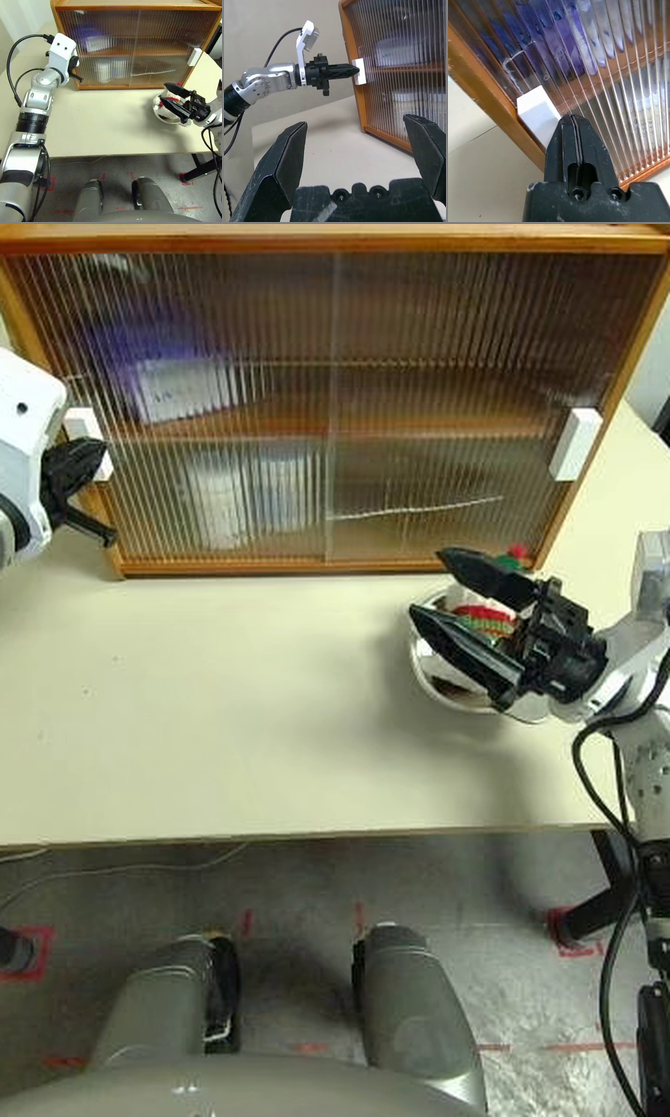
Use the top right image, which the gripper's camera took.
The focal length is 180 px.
Q1. What distance is the white handle at (537, 116) from the camera at? Report lengths in cm. Format: JSON
A1. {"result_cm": 9.8}

Q2. Which is closer to the camera if you compare the spot at (581, 86) and the spot at (465, 83)? Format: JSON
A2. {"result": "spot at (465, 83)"}

Q3. Guess how far the spot at (630, 51) is from the lens. Report lengths in cm. Format: JSON
A3. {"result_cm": 11.1}

Q4. From where this photo was taken, how far away is the spot at (603, 67)? Report lengths in cm. Format: JSON
A4. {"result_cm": 11.1}

Q5. Of the spot at (635, 142) and the spot at (661, 36), which is a longer way from the camera? Format: JSON
A5. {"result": "spot at (635, 142)"}

